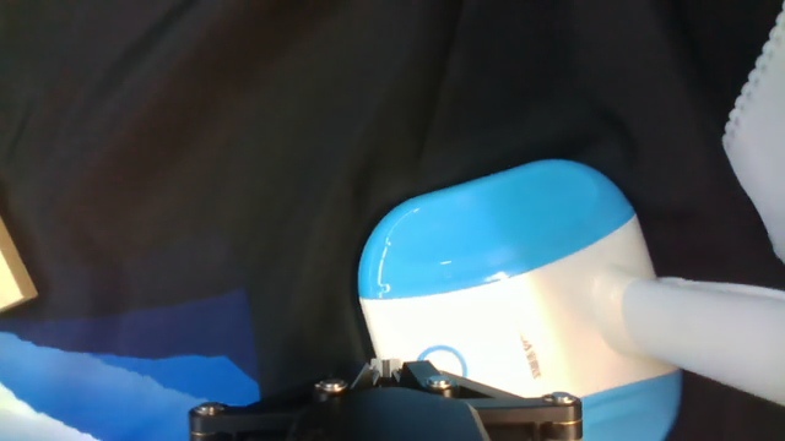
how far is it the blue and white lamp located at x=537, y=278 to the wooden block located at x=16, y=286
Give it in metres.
0.252 meters.
